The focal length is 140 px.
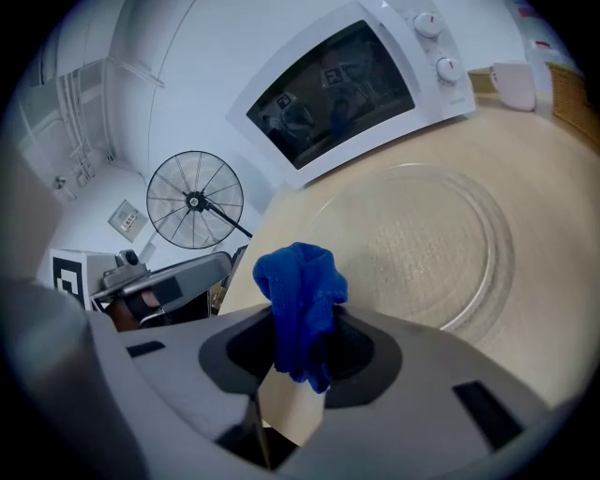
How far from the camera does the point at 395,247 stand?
0.13 metres

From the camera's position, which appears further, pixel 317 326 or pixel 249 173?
pixel 249 173

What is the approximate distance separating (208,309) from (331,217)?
0.21 meters

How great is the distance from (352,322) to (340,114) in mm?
300

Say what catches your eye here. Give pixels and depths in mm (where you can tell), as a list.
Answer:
- clear round glass turntable plate [449, 247]
- bunched blue cloth [298, 299]: 89 mm

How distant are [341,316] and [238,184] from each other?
49.40 inches

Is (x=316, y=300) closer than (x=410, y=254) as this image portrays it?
Yes

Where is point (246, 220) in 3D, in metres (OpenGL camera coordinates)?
(-0.774, 0.222, -1.890)

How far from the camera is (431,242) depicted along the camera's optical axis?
0.338 feet

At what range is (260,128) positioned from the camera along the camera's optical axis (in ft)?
0.82

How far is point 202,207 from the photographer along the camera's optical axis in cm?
105.6

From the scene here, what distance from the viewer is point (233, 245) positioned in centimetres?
246.4

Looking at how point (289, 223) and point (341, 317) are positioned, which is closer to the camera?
point (341, 317)

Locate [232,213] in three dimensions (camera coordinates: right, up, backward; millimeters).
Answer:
(-617, 210, -1192)

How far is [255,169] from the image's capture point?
3.962ft

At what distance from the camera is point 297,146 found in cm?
27.2

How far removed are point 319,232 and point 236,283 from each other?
0.24 m

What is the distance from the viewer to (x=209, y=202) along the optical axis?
107.6cm
